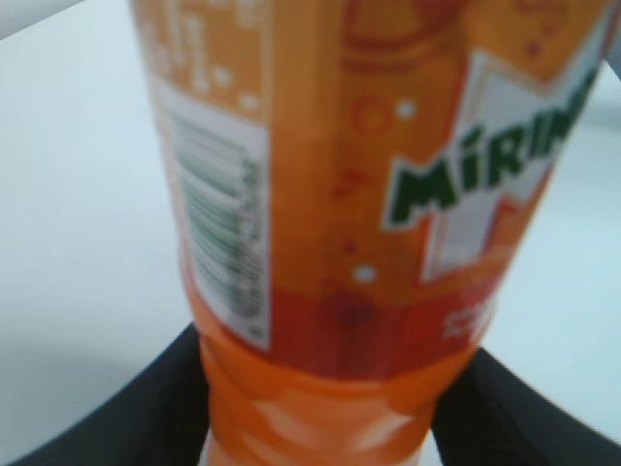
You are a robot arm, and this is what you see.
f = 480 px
Input: Quick sanity check: point (23, 83) more than 10 cm out from the camera? Yes or no?
Output: Yes.
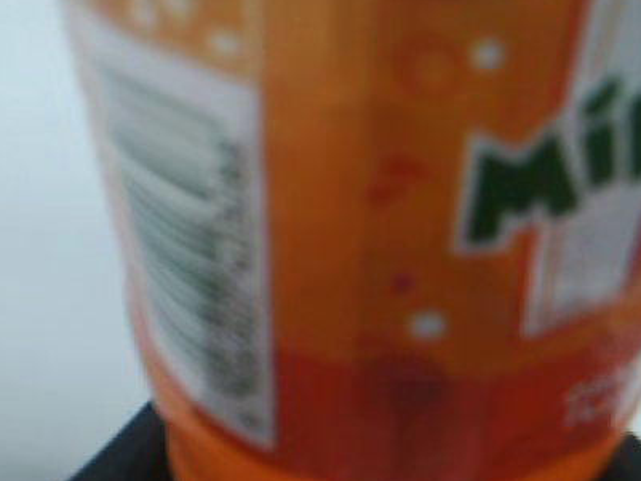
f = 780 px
Input: Quick sanity check: point (43, 111) more than 40 cm out from the camera? Yes or no?
Output: No.
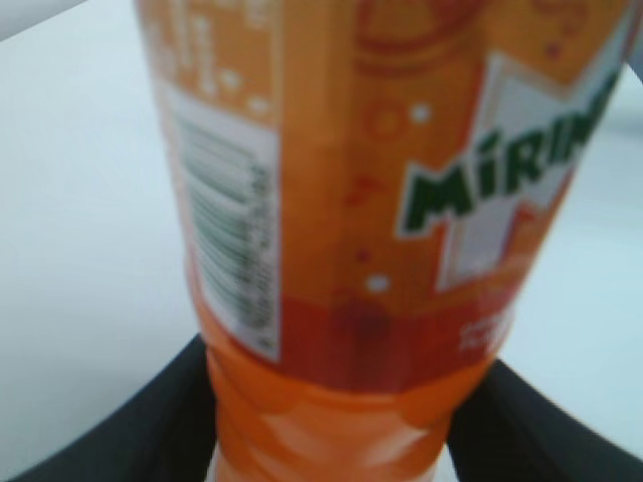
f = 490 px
Input: Quick sanity check: point (88, 449) more than 5 cm out from the camera? Yes or no?
Output: Yes.
